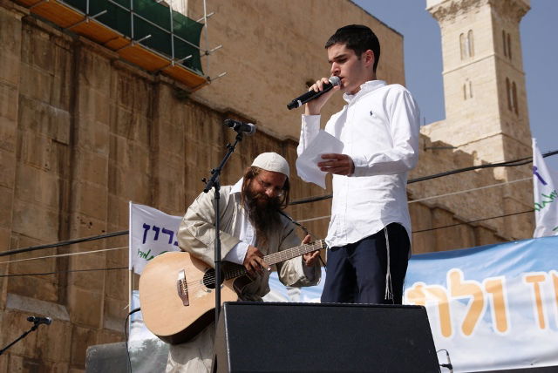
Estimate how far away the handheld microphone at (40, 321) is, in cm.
631.1
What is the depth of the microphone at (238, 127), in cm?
459.1
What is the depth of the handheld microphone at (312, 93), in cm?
428.4
